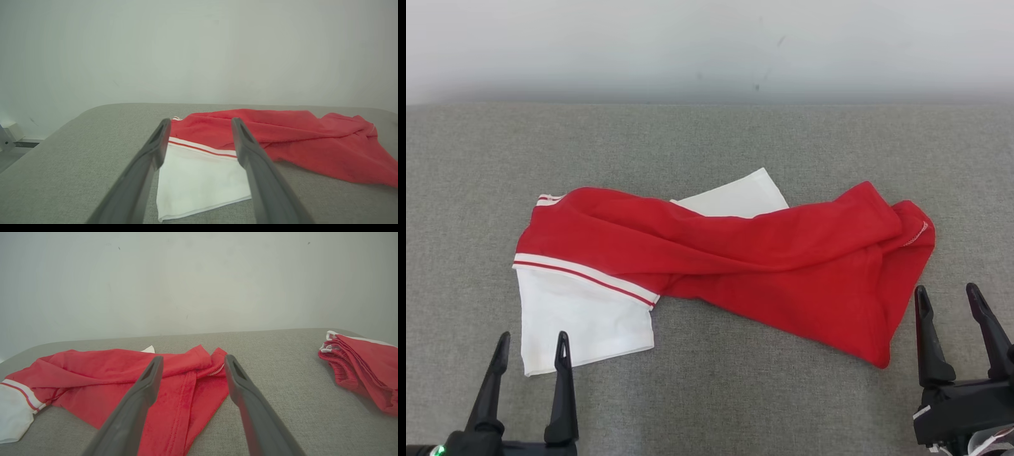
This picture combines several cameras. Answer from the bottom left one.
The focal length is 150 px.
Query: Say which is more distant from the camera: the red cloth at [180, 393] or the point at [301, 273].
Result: The point at [301, 273].
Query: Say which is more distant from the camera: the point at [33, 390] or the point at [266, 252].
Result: The point at [266, 252].
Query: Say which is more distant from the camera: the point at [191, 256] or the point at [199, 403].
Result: The point at [191, 256].
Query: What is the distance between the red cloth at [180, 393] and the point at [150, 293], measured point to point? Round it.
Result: 45 cm.
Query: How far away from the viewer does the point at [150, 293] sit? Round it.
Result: 54 cm.
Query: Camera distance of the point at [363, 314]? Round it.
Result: 49 cm.
